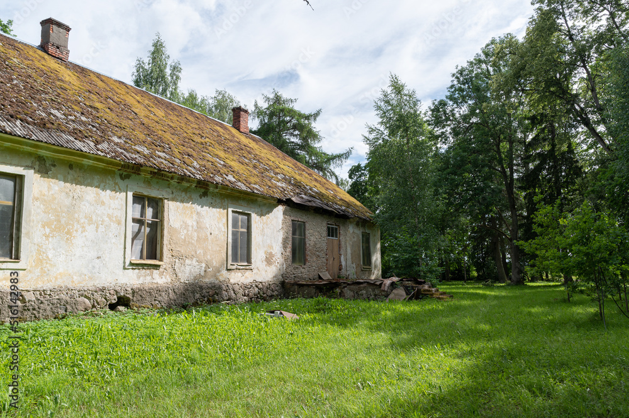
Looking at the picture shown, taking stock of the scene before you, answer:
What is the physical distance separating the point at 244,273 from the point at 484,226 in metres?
19.5

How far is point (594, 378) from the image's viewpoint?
3.87m

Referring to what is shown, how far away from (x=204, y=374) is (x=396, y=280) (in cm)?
933

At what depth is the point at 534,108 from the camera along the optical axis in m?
20.4

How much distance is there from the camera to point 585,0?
55.3 feet

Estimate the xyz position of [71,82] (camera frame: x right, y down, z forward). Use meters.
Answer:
(-6.69, -3.49, 10.67)

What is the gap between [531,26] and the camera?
1872 cm

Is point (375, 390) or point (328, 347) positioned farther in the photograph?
point (328, 347)

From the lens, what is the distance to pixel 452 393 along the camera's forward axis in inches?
142

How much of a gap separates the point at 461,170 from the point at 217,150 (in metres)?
15.9

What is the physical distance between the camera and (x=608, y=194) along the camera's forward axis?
32.2 feet

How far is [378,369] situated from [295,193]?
33.9ft

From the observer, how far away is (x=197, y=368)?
4441 mm

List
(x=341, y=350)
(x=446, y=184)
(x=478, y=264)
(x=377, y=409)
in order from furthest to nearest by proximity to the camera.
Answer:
(x=478, y=264), (x=446, y=184), (x=341, y=350), (x=377, y=409)

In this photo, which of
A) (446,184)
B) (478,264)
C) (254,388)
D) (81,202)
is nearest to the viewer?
(254,388)

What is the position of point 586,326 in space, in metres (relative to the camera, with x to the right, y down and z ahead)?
(4.84, 2.09, 6.91)

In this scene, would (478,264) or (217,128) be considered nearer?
(217,128)

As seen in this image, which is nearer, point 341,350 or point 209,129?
point 341,350

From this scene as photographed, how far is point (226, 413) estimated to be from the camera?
10.8 ft

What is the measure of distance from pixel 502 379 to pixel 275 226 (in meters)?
9.73

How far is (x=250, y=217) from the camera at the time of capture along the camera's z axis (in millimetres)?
12180

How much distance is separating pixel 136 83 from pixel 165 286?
74.8 feet

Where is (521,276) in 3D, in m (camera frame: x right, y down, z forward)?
(13.52, 4.40, 25.39)
